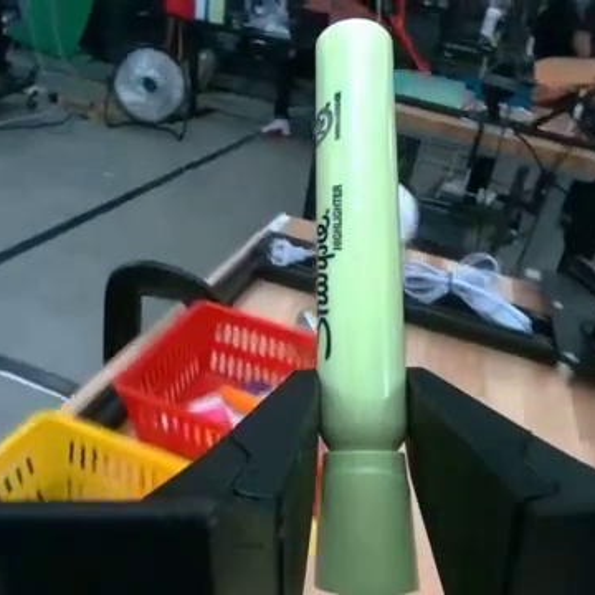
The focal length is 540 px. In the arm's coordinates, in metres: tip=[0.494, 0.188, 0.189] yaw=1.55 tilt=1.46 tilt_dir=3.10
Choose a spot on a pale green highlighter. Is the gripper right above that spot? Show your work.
Pale green highlighter: pixel (366, 542)
Spot straight below the gripper: (365, 395)
Offset right in the image ≈ 0.000 m
Offset up in the image ≈ -0.026 m
Image right, in the arm's axes = (cos(yaw), sin(yaw)) = (cos(1.55), sin(1.55)) = (0.021, 1.000)
Image up, in the arm's axes = (-sin(yaw), cos(yaw)) = (-1.000, 0.021)
Move = offset right * image right + offset up * image up = 0.000 * (0.021, 1.000) + (-0.026) * (-1.000, 0.021) = (0.026, -0.001) m
Goal = tip + move = (0.494, 0.188) + (0.026, -0.001) = (0.520, 0.187) m
Distance to move = sqrt(0.026^2 + (-0.001)^2) = 0.026 m
Lined up (within 0.02 m)? 0.026 >= 0.02, so no
